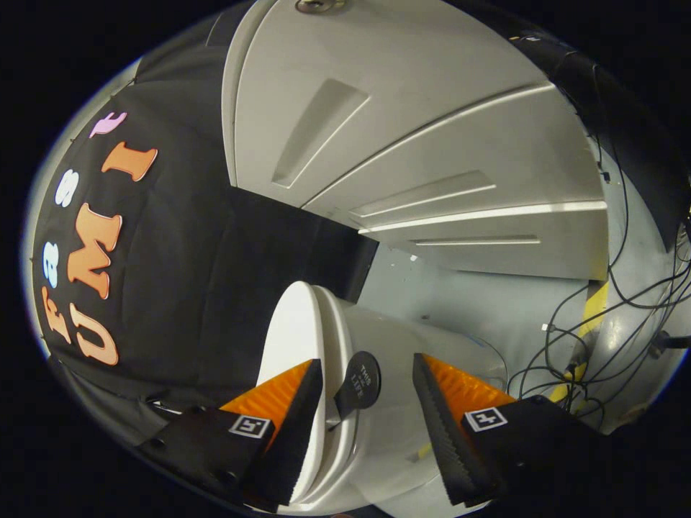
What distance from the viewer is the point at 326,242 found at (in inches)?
48.86

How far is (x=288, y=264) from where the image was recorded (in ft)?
3.779

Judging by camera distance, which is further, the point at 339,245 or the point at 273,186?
the point at 339,245

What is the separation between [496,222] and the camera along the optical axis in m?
0.214

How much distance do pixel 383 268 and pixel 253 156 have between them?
1027 mm

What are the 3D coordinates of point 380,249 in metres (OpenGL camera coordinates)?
(0.195, 0.063, -1.294)

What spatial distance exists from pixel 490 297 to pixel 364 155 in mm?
625

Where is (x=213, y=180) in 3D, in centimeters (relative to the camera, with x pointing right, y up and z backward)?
(-60.8, 40.5, -87.1)

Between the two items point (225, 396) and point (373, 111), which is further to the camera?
point (225, 396)

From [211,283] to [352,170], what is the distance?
0.994 metres

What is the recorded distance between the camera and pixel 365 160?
19.1cm

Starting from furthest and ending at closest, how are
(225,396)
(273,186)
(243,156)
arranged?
1. (225,396)
2. (273,186)
3. (243,156)

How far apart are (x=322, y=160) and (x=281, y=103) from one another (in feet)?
0.306

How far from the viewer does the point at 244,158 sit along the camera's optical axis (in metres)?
0.238

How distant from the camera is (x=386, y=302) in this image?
105.3 centimetres

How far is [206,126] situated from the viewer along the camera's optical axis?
77.2 cm

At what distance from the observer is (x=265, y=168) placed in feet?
0.867

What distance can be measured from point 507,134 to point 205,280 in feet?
3.756

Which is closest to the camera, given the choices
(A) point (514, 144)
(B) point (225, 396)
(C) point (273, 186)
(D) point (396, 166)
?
(A) point (514, 144)

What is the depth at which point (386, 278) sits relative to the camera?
1.125 metres

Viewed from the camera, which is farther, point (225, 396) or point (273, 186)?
point (225, 396)

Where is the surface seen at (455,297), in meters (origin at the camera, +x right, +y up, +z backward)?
(0.369, -0.148, -0.706)

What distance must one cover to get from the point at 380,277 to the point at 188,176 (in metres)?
1.115
